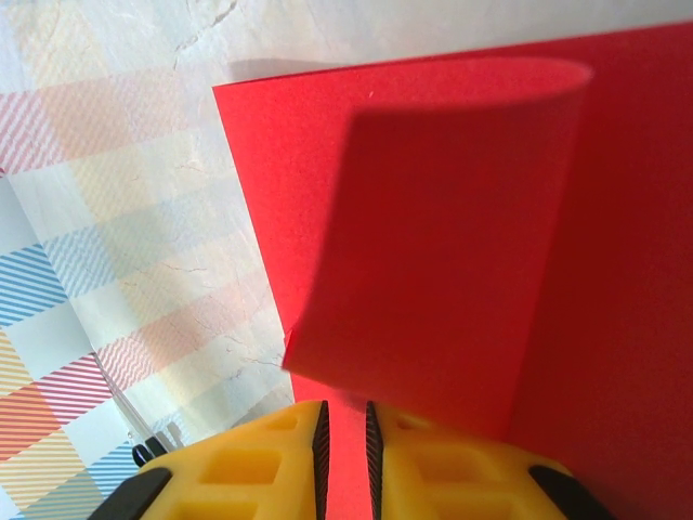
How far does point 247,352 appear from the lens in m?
0.141

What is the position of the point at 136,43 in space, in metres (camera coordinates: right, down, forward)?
(-0.051, -0.055, 0.106)

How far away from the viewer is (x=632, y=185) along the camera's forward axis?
0.042m

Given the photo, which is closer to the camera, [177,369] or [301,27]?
[301,27]

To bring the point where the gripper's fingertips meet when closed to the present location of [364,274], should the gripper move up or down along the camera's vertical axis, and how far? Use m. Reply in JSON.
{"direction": "up", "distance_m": 0.033}

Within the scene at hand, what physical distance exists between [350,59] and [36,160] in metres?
0.305

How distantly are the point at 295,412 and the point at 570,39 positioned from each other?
72 millimetres

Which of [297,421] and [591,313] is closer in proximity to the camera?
[591,313]

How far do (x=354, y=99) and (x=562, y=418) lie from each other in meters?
0.054

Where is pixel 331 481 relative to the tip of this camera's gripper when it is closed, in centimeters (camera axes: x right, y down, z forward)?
(-0.4, 2.7, 2.6)

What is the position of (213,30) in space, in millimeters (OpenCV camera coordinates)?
(-24, -44, 81)

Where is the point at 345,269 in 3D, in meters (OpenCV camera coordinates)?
(0.001, 0.001, 0.077)

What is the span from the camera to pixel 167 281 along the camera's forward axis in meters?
0.173

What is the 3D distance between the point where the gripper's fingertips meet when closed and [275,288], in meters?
0.034

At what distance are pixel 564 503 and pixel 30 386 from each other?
68.2 cm

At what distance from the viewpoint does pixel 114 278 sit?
254mm

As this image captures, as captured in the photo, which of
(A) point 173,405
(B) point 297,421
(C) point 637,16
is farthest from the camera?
(A) point 173,405

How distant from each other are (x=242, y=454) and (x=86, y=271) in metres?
0.314

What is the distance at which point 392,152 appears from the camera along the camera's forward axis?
0.060m

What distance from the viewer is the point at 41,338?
553 mm

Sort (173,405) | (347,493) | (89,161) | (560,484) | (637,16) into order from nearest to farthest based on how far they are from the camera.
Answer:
(637,16) < (560,484) < (347,493) < (89,161) < (173,405)

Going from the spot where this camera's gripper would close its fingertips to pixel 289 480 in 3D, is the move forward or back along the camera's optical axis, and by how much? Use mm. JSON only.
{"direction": "back", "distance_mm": 33}

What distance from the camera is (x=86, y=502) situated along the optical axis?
2.101ft

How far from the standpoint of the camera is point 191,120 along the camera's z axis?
0.102 meters

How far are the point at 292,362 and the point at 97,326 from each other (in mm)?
387

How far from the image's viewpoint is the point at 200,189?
11.4 cm

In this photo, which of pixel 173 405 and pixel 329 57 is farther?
pixel 173 405
